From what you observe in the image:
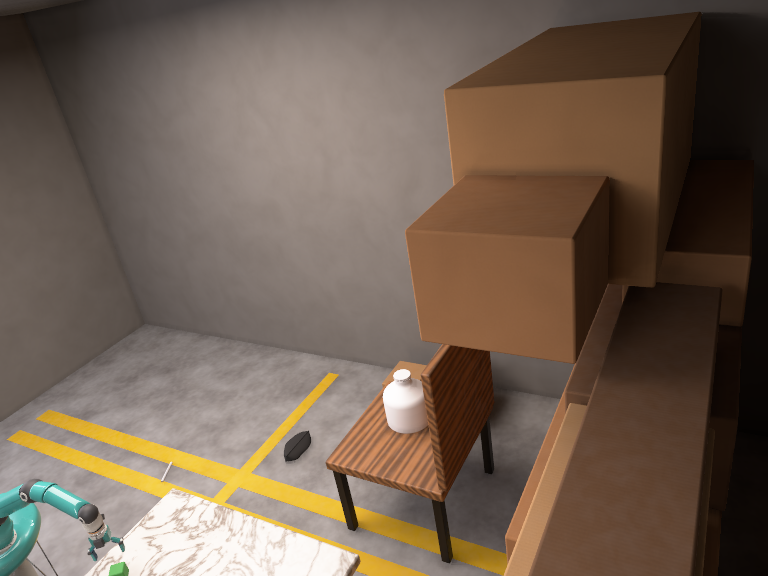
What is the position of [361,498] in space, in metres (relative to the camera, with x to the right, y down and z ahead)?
(-0.139, 1.303, 3.756)

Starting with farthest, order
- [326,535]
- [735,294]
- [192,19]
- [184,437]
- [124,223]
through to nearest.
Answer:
1. [124,223]
2. [184,437]
3. [192,19]
4. [326,535]
5. [735,294]

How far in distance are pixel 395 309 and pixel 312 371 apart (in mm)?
987

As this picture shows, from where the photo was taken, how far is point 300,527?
3630mm

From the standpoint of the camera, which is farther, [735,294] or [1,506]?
[1,506]

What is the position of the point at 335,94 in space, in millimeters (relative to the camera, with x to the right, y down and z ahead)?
(-316, -1262, 3959)

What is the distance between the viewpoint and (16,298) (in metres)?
5.15

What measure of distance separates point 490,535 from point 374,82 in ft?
9.08

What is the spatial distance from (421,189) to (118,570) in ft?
8.88

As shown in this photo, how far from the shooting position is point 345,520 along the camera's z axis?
3618 millimetres

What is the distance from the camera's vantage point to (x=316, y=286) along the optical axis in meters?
4.89

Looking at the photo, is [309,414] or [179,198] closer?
[309,414]

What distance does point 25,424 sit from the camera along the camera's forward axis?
16.561 ft

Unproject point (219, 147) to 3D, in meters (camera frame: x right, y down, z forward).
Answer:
(-1.264, -1.079, 4.662)

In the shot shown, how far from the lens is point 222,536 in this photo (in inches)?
106.54

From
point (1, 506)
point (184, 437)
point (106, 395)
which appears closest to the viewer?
point (1, 506)

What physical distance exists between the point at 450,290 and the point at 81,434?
161.32 inches

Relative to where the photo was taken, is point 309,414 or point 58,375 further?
point 58,375

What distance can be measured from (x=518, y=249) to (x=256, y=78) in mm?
3126

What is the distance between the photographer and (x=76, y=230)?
5570mm

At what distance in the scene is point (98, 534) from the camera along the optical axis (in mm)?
2361

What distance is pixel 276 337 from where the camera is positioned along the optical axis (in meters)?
5.43

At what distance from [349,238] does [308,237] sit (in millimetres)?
377
